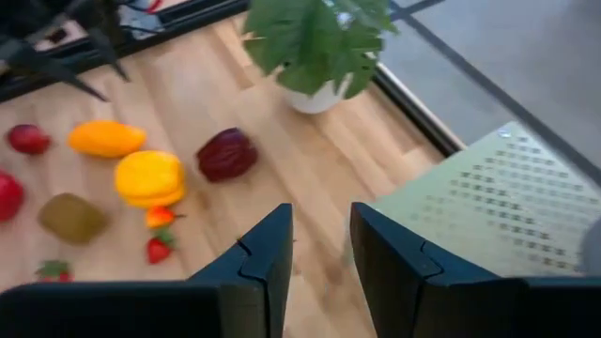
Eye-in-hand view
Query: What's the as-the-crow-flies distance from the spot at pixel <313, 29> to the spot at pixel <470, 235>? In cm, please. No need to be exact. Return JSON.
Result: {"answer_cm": 25}
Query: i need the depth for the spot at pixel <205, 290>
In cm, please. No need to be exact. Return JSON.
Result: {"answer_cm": 4}
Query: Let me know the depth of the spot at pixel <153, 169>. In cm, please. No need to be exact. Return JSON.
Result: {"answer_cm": 40}
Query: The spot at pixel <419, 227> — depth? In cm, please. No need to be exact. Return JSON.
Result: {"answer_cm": 27}
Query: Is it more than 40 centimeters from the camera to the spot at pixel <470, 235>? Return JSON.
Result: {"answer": false}
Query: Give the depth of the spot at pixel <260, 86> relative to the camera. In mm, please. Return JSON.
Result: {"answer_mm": 542}
